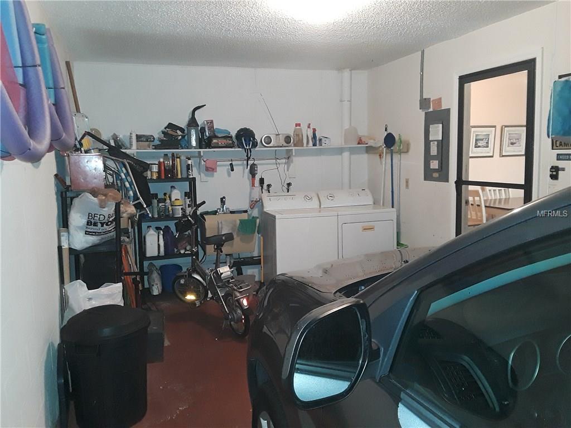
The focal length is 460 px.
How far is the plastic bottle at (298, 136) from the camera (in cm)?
531.3
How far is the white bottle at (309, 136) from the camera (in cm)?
535.9
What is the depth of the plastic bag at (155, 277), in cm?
486.9
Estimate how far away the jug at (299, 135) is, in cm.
531.3
